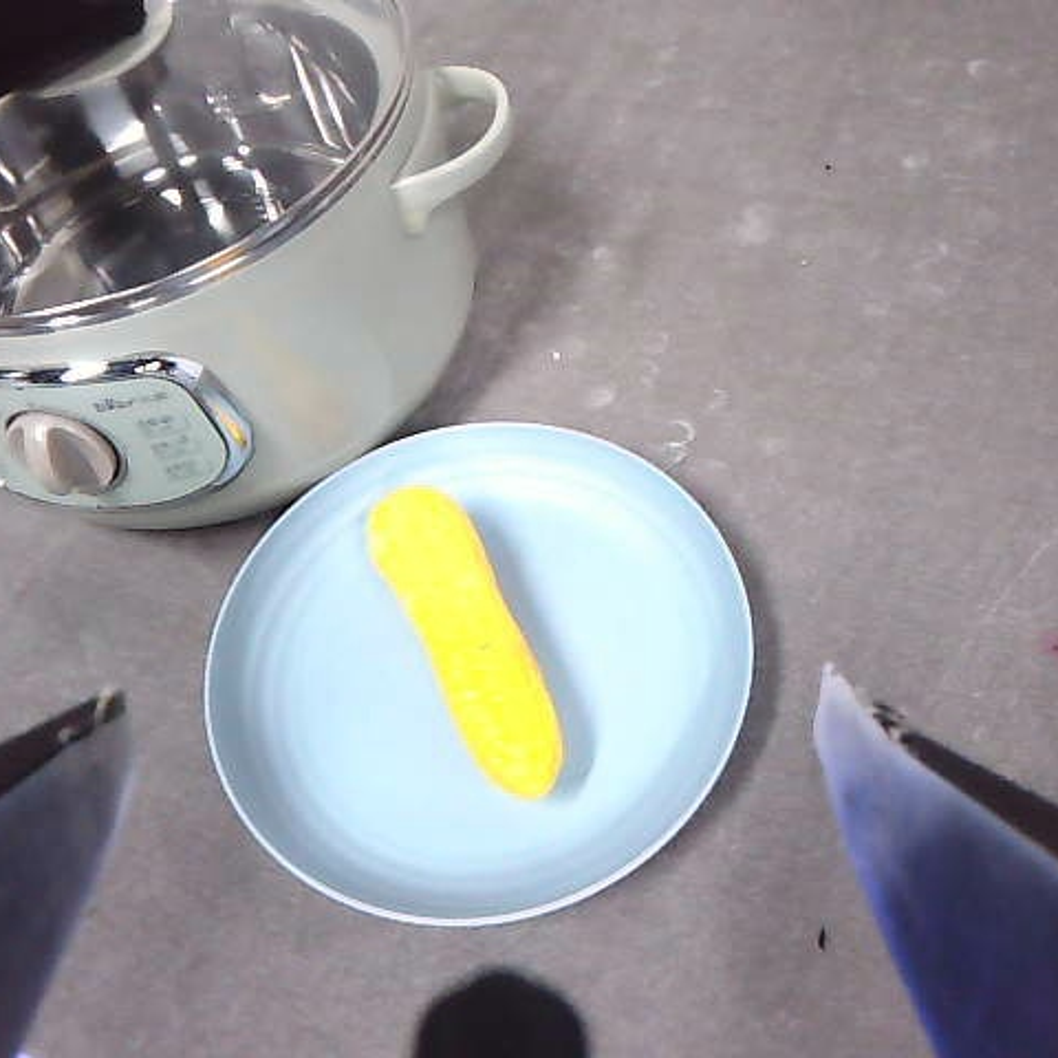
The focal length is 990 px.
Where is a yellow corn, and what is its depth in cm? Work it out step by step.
Location: (426, 545)
Opposite edges: (397, 490), (548, 792)
Size in pixels = sqrt((548 - 397)^2 + (792 - 490)^2) = 338 px
Actual size: about 12.8 cm
Depth = focal length * actual size / size in pixels = 990 * 12.8 / 338 = 37.5 cm
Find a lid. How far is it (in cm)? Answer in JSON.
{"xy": [93, 197], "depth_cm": 48.6}
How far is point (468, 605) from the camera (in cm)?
35.3
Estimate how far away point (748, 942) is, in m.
0.31
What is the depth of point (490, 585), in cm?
36.3
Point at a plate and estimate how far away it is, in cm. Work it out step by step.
Location: (347, 770)
Opposite edges: (206, 674), (750, 674)
Size in pixels = 750 - 206 = 544 px
Actual size: about 19.7 cm
Depth = focal length * actual size / size in pixels = 990 * 19.7 / 544 = 35.9 cm
